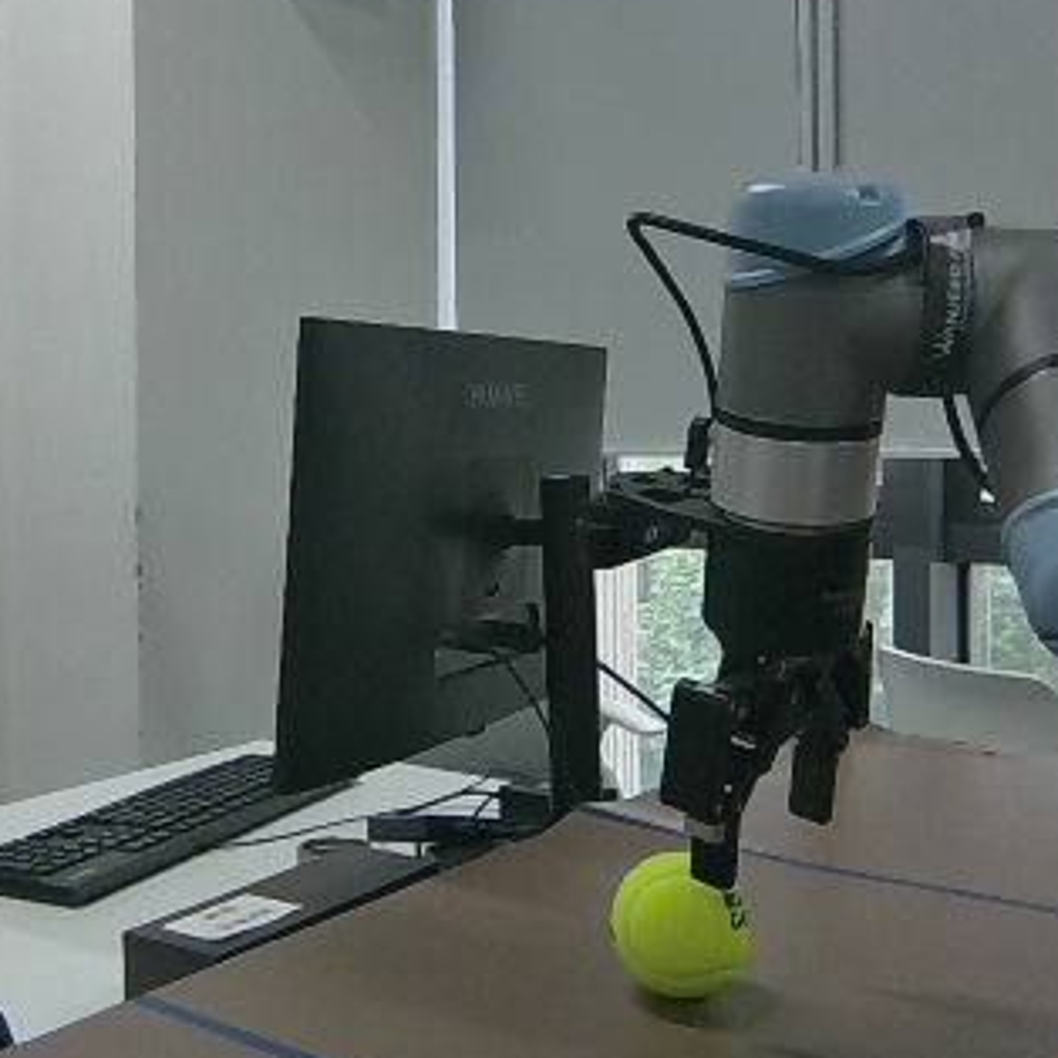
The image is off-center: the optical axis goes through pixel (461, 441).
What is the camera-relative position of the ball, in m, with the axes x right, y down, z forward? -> [0.104, 0.226, 0.735]
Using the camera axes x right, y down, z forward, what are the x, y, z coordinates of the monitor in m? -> [-0.012, 0.048, 1.196]
